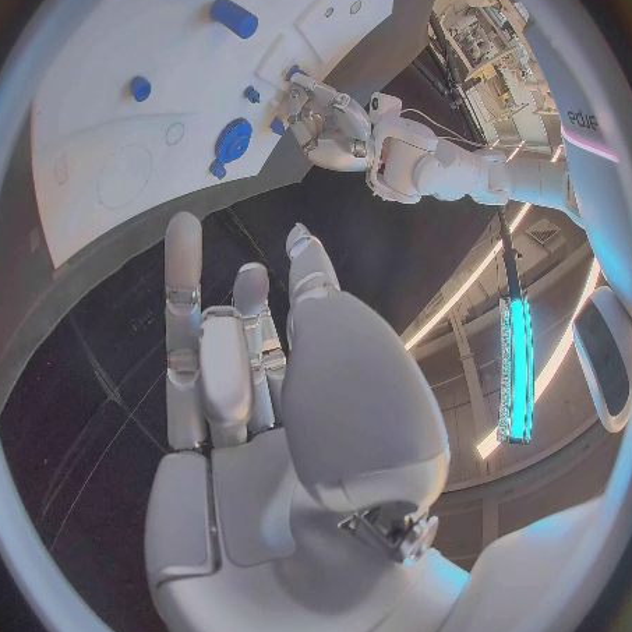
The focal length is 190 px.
Prompt: nearer the camera? the spot at pixel column 283, row 141 or the spot at pixel column 260, row 215
Response: The spot at pixel column 283, row 141

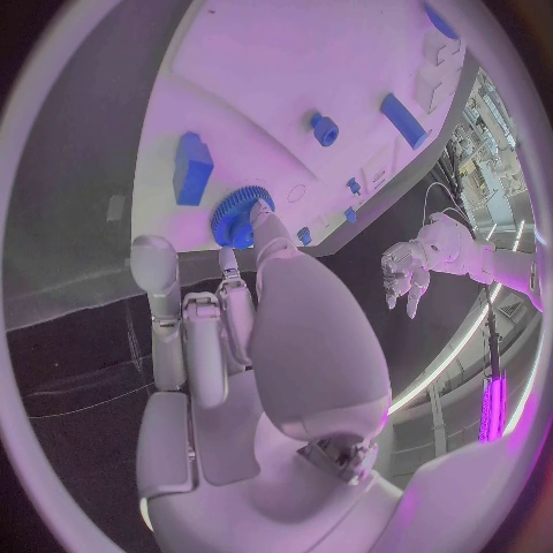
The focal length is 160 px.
Prompt: nearer the camera? the spot at pixel column 136, row 335 or the spot at pixel column 325, row 176
Response: The spot at pixel column 325, row 176

